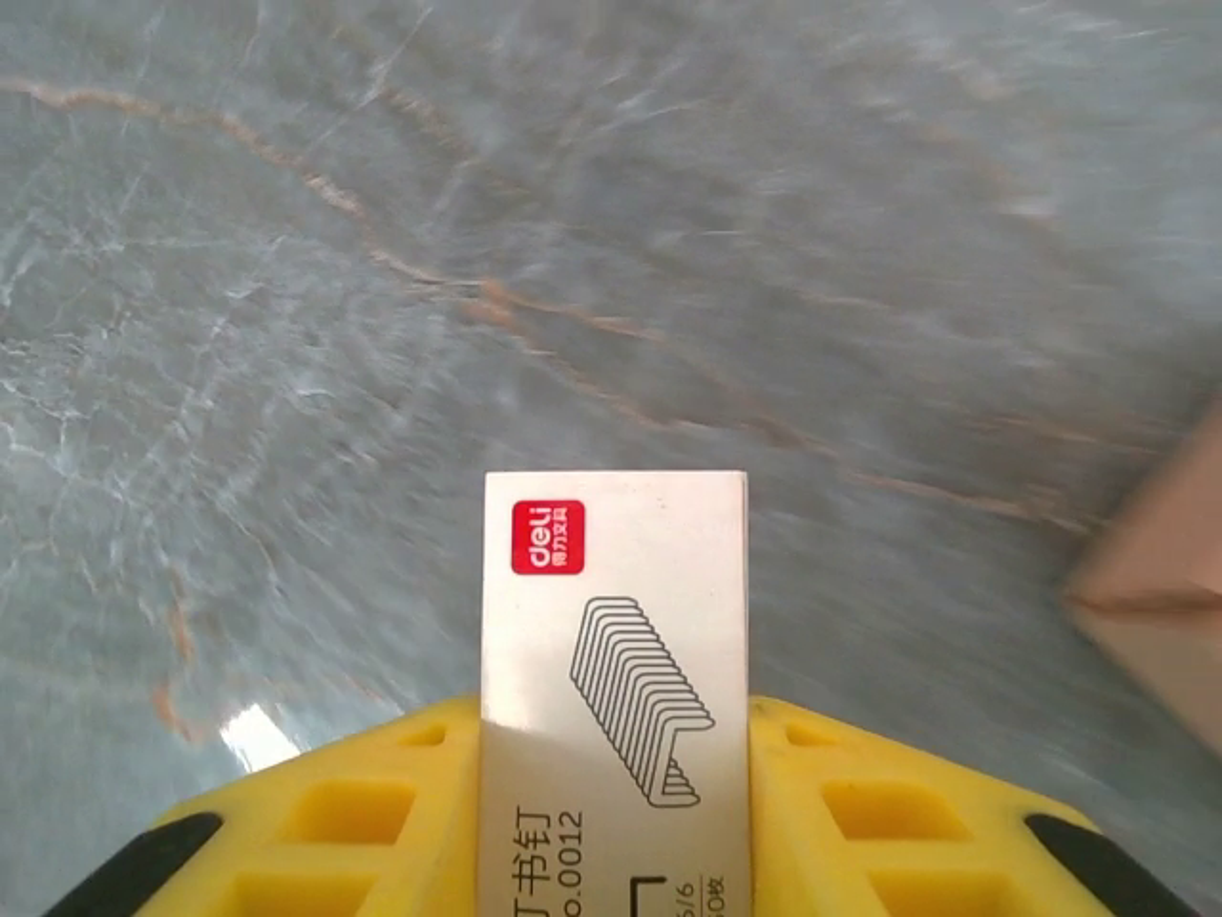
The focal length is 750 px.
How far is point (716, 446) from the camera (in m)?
0.156
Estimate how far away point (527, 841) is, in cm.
8.0
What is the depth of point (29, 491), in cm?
14.8
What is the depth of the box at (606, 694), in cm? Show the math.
Real size: about 2.9 cm
Opposite edges: (482, 694), (745, 694)
Size in pixels = 745 - 482 = 263 px
Distance from the camera = focal length * real size / size in pixels = 750 * 2.9 / 263 = 8.3 cm
